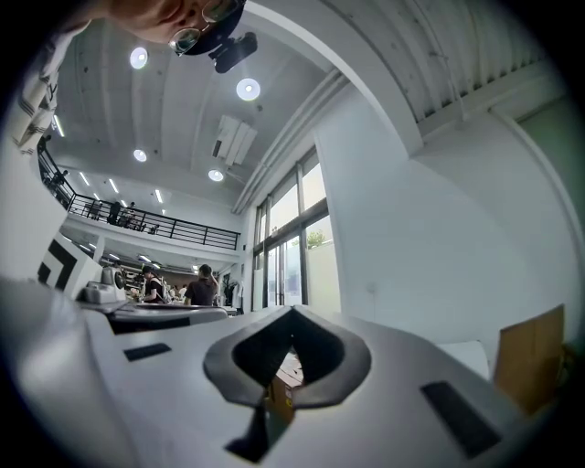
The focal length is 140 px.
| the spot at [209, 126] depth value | 3.11 meters. |
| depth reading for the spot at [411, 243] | 0.97 meters. |
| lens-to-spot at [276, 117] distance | 3.04 meters. |
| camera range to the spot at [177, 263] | 5.68 meters. |
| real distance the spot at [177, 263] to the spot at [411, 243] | 8.45 meters. |
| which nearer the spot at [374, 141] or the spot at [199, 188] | The spot at [374, 141]. |
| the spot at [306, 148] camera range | 3.16 meters. |
